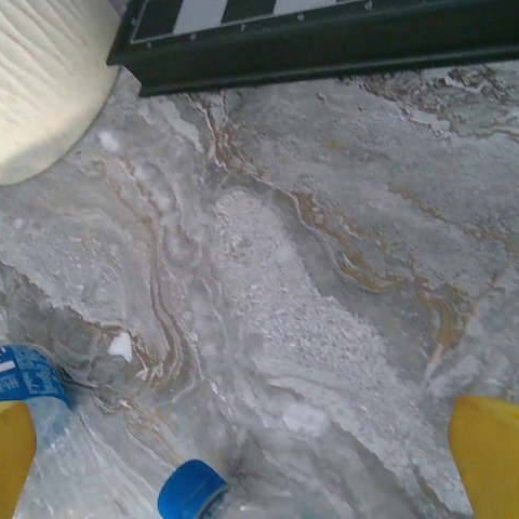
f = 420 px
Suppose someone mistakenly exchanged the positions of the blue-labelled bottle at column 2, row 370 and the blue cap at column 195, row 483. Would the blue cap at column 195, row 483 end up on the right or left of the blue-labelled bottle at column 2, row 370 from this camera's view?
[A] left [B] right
A
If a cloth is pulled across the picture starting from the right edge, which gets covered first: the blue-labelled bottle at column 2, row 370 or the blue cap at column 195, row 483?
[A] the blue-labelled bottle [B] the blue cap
B
